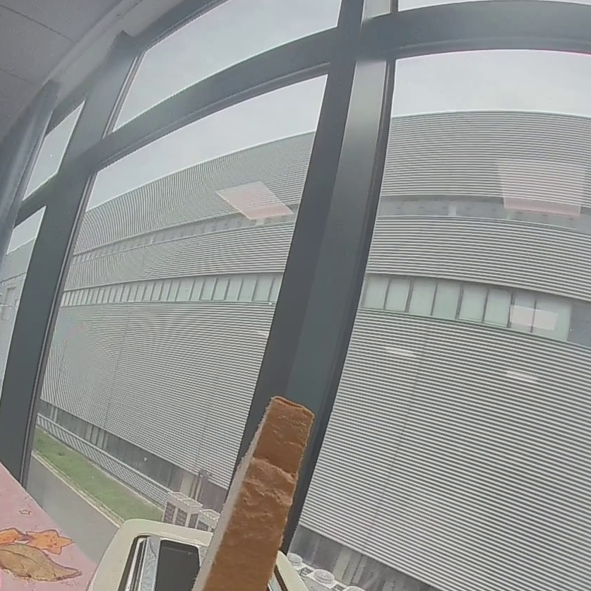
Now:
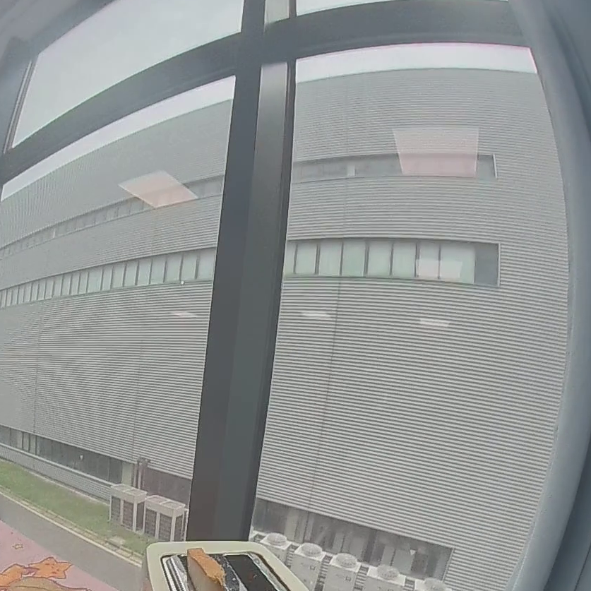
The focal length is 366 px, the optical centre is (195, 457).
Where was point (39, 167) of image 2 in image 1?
[132, 154]
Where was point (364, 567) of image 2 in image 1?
out of view
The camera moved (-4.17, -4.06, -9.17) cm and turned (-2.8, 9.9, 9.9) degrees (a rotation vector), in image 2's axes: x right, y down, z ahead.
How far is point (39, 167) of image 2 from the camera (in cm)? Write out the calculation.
Same point in image 1: (132, 154)
Lens distortion: too large to triangulate
Estimated depth ≈ 117.2 cm
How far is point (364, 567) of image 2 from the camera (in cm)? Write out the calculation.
Same point in image 1: out of view, so can't triangulate
Estimated depth ≈ 64.0 cm
